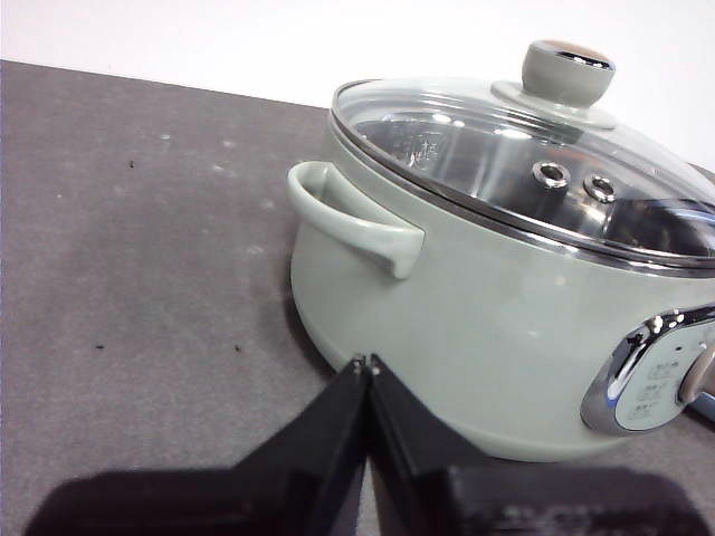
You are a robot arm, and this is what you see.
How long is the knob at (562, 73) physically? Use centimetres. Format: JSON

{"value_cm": 4.4}

